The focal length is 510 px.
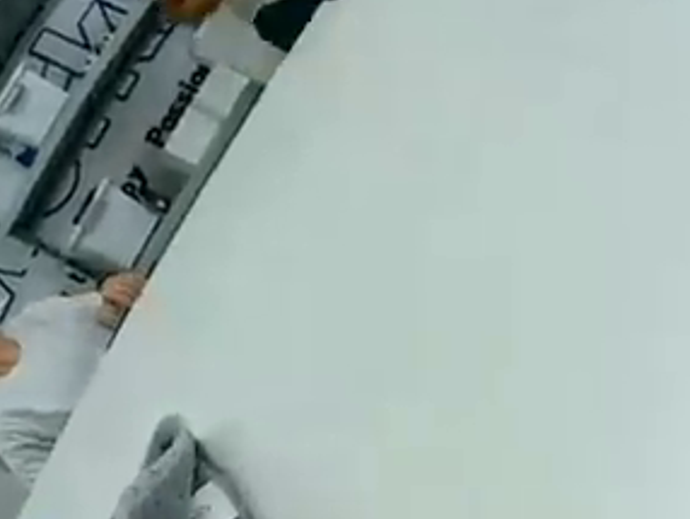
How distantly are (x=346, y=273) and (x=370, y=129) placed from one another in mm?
111

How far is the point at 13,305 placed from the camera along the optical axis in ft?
6.70

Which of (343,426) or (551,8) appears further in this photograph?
(551,8)

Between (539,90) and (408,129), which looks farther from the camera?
(408,129)

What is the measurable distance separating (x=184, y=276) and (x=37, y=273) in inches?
78.50

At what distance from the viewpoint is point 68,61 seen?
2.12 meters

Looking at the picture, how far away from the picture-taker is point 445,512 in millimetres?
107

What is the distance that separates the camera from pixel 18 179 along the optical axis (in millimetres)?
1671

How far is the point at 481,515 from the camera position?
99mm

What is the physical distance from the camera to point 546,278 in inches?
4.92

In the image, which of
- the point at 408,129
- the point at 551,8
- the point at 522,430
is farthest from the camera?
the point at 408,129

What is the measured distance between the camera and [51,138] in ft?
5.29

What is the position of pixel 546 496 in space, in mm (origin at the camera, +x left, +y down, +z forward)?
(-44, 44, 90)

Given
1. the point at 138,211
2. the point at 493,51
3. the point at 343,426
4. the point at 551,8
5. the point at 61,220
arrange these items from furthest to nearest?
the point at 61,220, the point at 138,211, the point at 493,51, the point at 551,8, the point at 343,426

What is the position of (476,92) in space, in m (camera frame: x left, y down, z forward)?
(-0.060, -0.071, 0.206)

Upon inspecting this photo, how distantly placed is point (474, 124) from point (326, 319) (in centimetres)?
10.1

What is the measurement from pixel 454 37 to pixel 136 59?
243.5 centimetres

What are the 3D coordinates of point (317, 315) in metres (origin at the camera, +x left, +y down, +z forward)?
(0.012, 0.024, 0.223)

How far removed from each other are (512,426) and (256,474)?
0.11 meters

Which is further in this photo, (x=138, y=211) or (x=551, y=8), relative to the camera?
(x=138, y=211)

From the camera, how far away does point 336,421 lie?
16.5 cm

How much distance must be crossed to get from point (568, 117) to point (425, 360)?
0.293ft

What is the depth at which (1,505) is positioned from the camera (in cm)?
193.6
